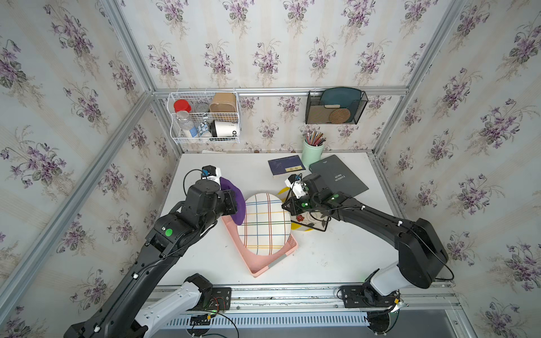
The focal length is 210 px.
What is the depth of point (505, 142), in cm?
60.3
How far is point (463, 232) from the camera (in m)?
0.729
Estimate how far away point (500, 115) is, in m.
0.617
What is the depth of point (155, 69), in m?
0.896
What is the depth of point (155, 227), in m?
0.425
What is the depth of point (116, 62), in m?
0.763
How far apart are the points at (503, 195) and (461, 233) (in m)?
0.198
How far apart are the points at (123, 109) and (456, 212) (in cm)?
132.3
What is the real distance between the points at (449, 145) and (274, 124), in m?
0.770
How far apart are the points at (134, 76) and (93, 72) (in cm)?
20.4
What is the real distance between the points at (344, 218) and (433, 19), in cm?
83.1
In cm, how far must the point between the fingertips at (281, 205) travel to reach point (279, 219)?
5.9
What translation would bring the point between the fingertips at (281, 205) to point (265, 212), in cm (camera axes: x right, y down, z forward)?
-6.5, 3.4, 2.9
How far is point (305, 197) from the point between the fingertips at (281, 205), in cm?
13.5
